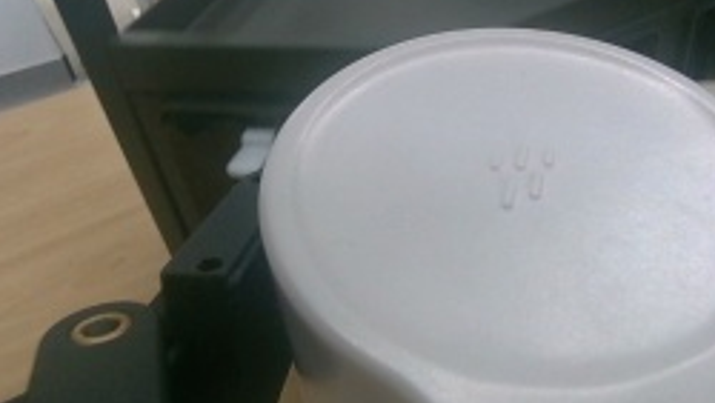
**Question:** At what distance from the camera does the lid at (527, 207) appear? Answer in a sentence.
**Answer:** The camera is separated from the lid at (527, 207) by 69 mm.

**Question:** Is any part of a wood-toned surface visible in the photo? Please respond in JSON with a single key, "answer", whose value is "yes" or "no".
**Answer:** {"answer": "yes"}

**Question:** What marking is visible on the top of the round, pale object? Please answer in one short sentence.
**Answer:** It bears a small group of five short raised marks, arranged as three above two.

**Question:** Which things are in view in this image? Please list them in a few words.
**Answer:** Round whitish lid, black gripper parts, dark frame, wood-toned surface

